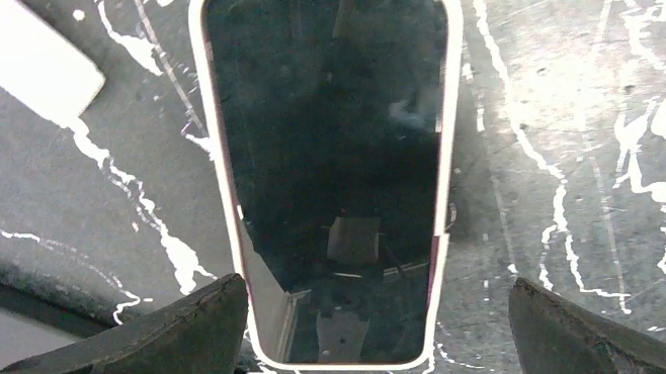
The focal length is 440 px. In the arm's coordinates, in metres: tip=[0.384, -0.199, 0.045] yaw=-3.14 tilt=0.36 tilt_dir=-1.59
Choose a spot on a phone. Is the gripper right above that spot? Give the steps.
Phone: pixel (327, 58)
Going straight down, the gripper lands at: (377, 255)
Gap right in the image: about -0.014 m
Gap up in the image: about 0.070 m
Image right, in the arm's axes = (cos(yaw), sin(yaw)) = (cos(-3.14), sin(-3.14)) = (-1.000, -0.002)
Image up, in the arm's axes = (-sin(yaw), cos(yaw)) = (0.002, -1.000)
Move = gap right * image right + gap up * image up = -0.014 * (-1.000, -0.002) + 0.070 * (0.002, -1.000) = (0.014, -0.070) m
Target = tip + move = (0.384, -0.199) + (0.014, -0.070) = (0.398, -0.269) m
Length of the move = sqrt(0.014^2 + (-0.070)^2) = 0.071 m
Lined up (within 0.02 m)? 0.071 >= 0.02, so no
